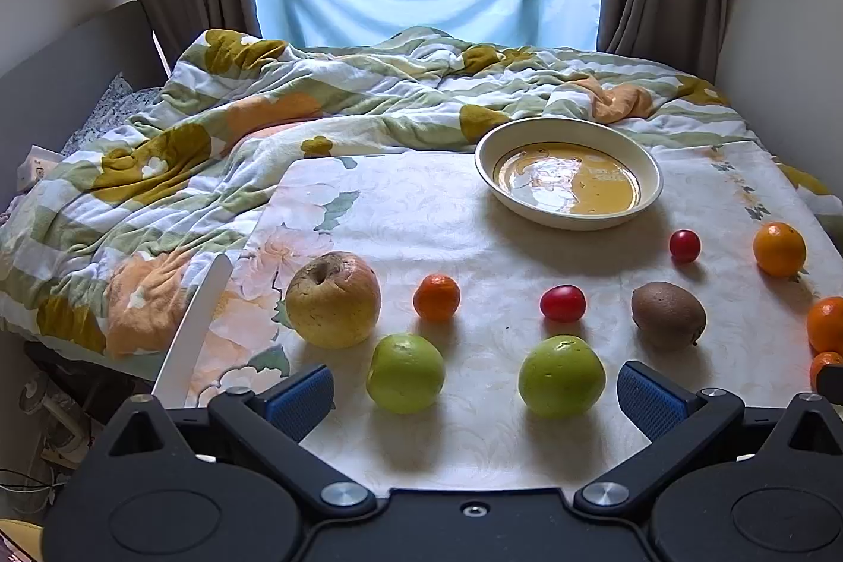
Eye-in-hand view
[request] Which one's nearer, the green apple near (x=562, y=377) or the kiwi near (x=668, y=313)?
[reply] green apple
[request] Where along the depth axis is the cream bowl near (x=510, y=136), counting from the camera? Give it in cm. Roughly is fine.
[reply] 50
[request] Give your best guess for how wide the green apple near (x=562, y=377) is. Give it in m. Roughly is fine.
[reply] 0.05
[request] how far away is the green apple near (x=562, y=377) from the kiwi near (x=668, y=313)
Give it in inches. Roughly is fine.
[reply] 4
